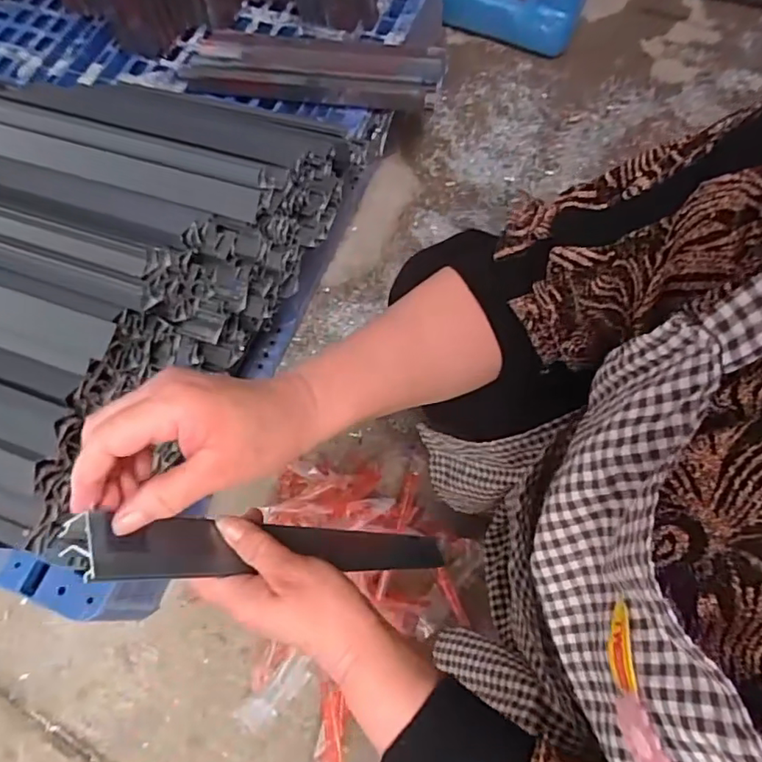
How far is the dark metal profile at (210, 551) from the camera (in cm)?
42.7
